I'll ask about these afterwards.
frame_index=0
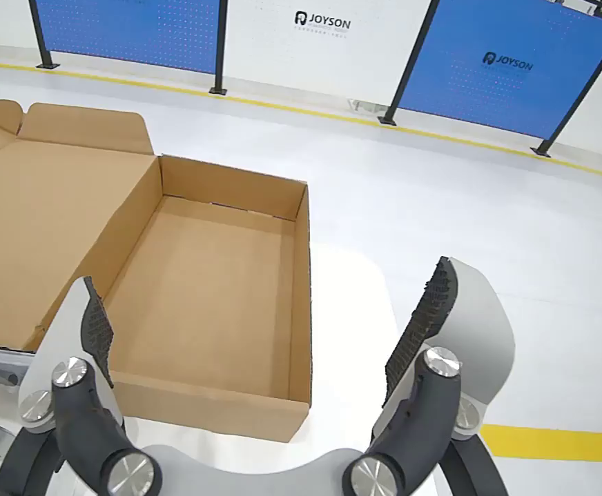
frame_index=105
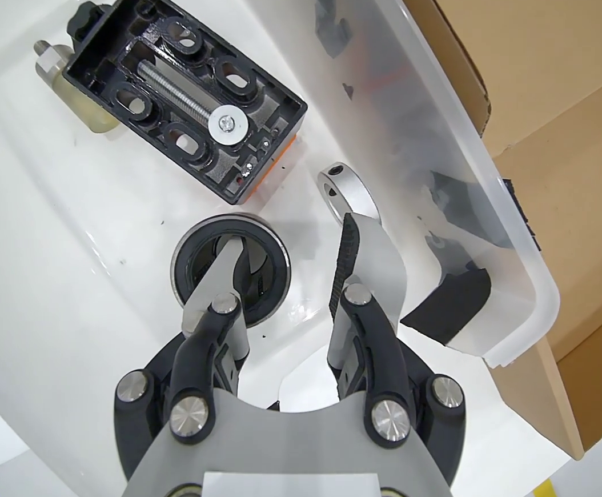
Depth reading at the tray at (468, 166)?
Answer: 0.3 ft.
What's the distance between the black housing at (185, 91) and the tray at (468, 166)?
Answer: 0.4 ft.
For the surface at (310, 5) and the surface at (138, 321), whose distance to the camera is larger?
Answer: The surface at (138, 321).
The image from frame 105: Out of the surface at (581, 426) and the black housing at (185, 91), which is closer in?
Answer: The black housing at (185, 91).
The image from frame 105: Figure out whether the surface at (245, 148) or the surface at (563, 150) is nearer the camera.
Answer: The surface at (245, 148).
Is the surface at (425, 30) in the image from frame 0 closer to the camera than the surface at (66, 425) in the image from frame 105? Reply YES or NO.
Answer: NO.
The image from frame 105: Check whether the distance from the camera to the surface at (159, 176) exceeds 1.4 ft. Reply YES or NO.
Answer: NO.
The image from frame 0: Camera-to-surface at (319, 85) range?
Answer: 8.9 ft.
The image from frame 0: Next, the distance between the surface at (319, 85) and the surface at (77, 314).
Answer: 9.7 ft.
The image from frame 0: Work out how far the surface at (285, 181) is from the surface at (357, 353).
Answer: 0.8 ft.
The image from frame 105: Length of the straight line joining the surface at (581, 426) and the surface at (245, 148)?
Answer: 1.0 ft.
